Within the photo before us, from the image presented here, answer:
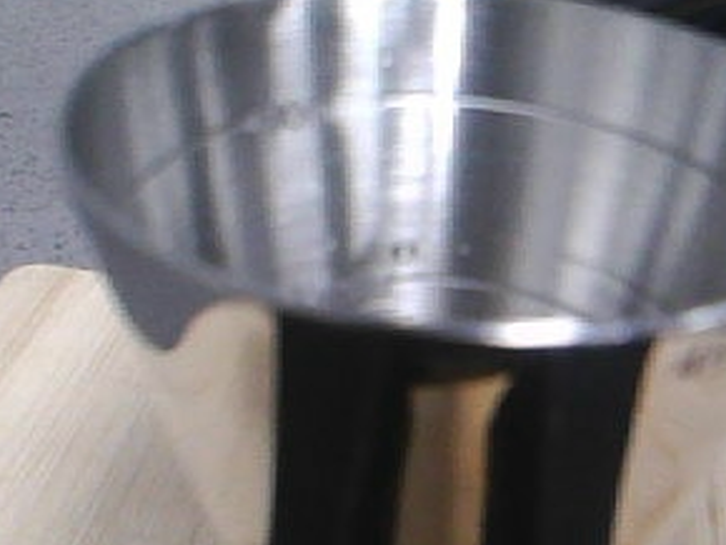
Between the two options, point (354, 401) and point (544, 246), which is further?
point (544, 246)

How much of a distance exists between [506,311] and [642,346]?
0.04 metres

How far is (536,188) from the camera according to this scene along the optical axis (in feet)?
0.30

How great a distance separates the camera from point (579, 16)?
0.289ft

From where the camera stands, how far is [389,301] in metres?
0.10

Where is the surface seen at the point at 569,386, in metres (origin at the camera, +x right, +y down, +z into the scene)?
(0.009, 0.005, 0.055)

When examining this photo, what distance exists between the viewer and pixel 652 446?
0.204 ft

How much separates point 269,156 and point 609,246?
0.03m

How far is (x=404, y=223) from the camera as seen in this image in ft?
0.31

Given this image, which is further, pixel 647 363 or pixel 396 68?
pixel 396 68

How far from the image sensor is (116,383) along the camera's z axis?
0.28 metres

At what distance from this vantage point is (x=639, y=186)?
87 mm

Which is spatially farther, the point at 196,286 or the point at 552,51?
the point at 552,51

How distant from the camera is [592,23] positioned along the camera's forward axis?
88mm

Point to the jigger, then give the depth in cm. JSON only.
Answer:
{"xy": [461, 266], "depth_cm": 9.5}

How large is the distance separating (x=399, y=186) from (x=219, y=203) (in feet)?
0.05

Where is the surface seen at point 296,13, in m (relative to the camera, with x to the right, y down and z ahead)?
(-0.005, -0.018, 0.088)
